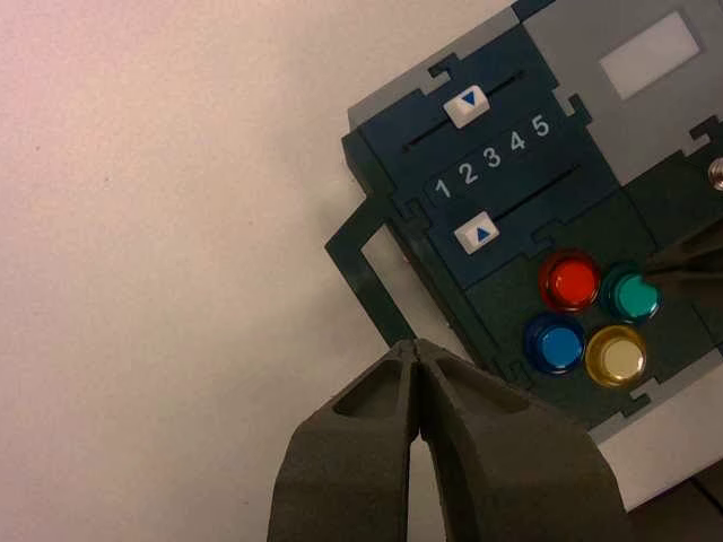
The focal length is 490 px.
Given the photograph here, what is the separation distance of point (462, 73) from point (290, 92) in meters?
0.136

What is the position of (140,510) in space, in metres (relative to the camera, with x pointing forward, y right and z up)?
(0.355, -0.158, -0.173)

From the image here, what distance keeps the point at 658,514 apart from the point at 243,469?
426mm

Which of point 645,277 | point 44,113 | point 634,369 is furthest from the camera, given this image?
point 44,113

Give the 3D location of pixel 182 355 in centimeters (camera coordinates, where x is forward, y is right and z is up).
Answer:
(34.9, -12.5, -5.9)

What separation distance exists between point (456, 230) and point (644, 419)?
0.224m

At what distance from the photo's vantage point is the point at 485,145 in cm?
25.2

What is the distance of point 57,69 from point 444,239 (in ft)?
0.963

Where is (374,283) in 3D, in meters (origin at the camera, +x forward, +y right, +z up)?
(0.256, 0.007, -0.007)

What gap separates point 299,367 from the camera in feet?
1.139

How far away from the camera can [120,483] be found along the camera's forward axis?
35.4 centimetres

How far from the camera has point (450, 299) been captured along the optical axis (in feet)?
0.841

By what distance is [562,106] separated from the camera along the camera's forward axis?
0.252m

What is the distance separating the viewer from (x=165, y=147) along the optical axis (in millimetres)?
343

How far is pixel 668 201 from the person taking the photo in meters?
0.253

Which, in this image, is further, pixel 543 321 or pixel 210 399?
pixel 210 399

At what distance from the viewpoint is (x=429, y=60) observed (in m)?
0.251

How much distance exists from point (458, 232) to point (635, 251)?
0.098m

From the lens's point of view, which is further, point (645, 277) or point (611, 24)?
point (611, 24)

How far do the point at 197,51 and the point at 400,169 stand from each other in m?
0.187

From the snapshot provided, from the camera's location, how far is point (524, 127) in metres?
0.252

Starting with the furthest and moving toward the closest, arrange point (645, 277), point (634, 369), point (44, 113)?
point (44, 113) → point (634, 369) → point (645, 277)

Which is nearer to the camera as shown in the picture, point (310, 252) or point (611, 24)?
point (611, 24)
